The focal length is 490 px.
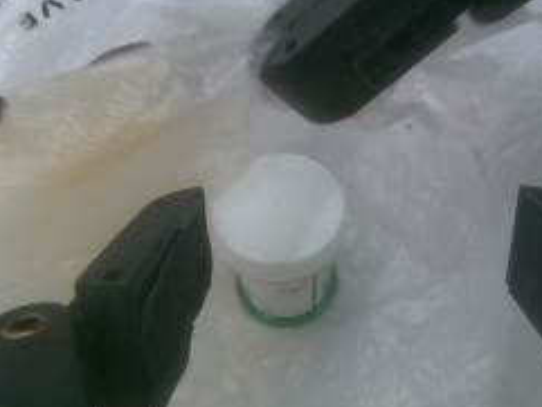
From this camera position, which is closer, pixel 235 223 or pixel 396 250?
pixel 235 223

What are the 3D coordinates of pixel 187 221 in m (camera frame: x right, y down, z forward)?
(-0.015, 0.003, 0.090)

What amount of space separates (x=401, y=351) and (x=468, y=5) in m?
0.126

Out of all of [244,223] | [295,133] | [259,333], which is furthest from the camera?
[295,133]

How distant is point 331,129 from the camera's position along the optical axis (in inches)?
9.21

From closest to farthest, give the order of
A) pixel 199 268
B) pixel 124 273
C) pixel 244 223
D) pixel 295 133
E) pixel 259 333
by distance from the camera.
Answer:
pixel 124 273 < pixel 199 268 < pixel 244 223 < pixel 259 333 < pixel 295 133

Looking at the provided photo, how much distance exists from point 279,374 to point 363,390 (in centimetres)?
3.0

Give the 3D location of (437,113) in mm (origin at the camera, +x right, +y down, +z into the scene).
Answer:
(84, -45, 237)

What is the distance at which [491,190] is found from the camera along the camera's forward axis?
0.690 feet

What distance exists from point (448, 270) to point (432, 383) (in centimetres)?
4.5

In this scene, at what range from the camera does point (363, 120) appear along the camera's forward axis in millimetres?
236

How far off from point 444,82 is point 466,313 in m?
0.127

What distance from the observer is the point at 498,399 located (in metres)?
0.164

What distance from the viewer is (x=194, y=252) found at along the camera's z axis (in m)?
0.092

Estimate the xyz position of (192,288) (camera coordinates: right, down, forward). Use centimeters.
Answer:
(-1.4, 1.5, 9.1)

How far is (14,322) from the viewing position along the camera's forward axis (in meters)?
0.070

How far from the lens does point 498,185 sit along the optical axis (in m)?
0.212

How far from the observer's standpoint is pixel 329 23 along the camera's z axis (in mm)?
92

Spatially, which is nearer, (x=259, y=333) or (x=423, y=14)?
(x=423, y=14)

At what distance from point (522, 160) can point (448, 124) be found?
1.52 inches

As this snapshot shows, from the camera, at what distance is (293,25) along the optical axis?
10.0 centimetres

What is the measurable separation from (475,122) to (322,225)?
0.409ft
